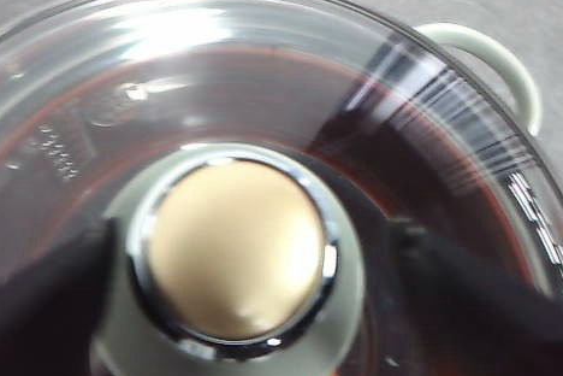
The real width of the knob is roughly 3.9 cm.
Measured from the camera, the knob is 12.2 cm away.
